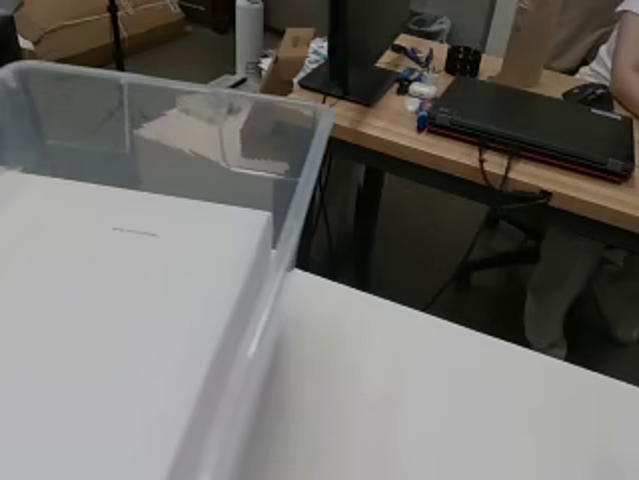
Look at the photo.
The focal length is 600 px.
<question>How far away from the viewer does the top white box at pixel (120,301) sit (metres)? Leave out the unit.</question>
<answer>0.389</answer>
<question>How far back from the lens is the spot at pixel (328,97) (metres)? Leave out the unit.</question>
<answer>1.192</answer>
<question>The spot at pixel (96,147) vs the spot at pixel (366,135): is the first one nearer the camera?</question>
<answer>Yep</answer>
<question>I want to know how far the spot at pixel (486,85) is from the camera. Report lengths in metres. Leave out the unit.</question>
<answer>1.219</answer>
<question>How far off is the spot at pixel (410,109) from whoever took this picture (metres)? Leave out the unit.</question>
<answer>1.177</answer>
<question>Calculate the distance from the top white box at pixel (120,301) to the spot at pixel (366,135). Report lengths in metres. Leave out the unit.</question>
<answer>0.770</answer>
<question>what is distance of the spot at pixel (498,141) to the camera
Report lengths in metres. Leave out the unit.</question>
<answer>1.070</answer>
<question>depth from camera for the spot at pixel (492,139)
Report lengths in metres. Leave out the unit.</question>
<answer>1.072</answer>
